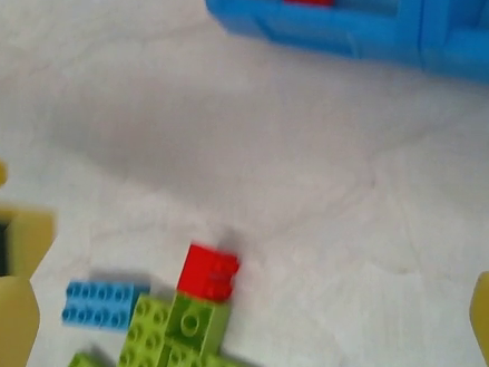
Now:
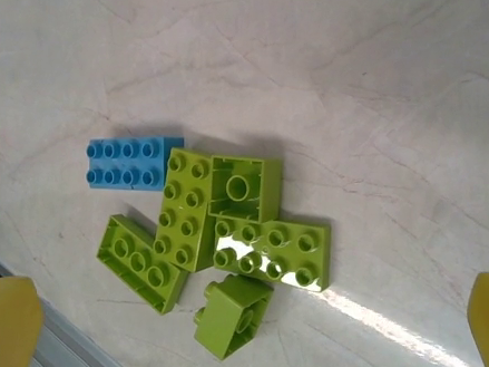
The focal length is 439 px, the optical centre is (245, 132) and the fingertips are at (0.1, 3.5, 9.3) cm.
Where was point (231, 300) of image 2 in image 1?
out of view
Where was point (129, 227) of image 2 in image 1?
[91, 364]
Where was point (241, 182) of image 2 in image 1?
[193, 319]
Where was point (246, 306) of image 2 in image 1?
out of view
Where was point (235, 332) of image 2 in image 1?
out of view
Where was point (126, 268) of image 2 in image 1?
out of view
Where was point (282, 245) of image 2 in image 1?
out of view
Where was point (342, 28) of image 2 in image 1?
[280, 212]
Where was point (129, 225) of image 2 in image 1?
[91, 362]
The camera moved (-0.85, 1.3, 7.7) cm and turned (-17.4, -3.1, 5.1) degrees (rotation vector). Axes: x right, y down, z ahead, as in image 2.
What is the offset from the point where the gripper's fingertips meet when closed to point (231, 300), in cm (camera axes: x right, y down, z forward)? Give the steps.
Match in image 1: out of view, so can't triangulate
Estimated depth ~ 21.0 cm
Right of the camera = (x - centre x) * depth / focal length = (231 - 245) * 21.0 / 439 = -0.7 cm
Down from the camera = (y - centre y) * depth / focal length = (300 - 132) * 21.0 / 439 = 8.0 cm
From the fingertips = (right, down, depth) - fingertips = (-0.7, 8.0, 21.0) - (0.1, 3.5, 9.3) = (-0.8, 4.5, 11.7) cm
Between the fingers? no
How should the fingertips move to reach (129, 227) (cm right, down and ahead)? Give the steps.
Match in image 1: (91, 364)
Lens distortion: small, but the point shifts too little to triangulate reliably
Estimated depth ~ 27.4 cm
Right of the camera = (x - centre x) * depth / focal length = (129 - 245) * 27.4 / 439 = -7.2 cm
Down from the camera = (y - centre y) * depth / focal length = (227 - 132) * 27.4 / 439 = 5.9 cm
From the fingertips = (right, down, depth) - fingertips = (-7.2, 5.9, 27.4) - (0.1, 3.5, 9.3) = (-7.3, 2.4, 18.1) cm
Between the fingers? no
